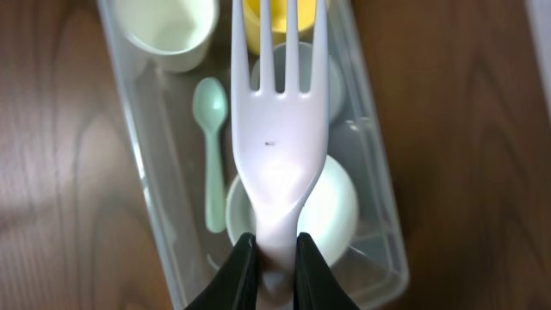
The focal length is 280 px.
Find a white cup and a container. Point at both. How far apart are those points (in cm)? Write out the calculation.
White cup: at (167, 26), depth ~ 21.0 cm
Container: at (370, 270), depth ~ 33.3 cm
Offset in the image plane ~ 30.8 cm
Depth offset = 33.3 - 21.0 = 12.3 cm
Distance = sqrt(offset in the image plane**2 + depth offset**2) = sqrt(30.8**2 + 12.3**2) = 33.2 cm
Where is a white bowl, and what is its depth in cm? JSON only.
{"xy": [328, 220], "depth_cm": 26.8}
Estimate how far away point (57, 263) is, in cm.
27.2
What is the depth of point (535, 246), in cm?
37.6
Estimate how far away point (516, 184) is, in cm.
37.4
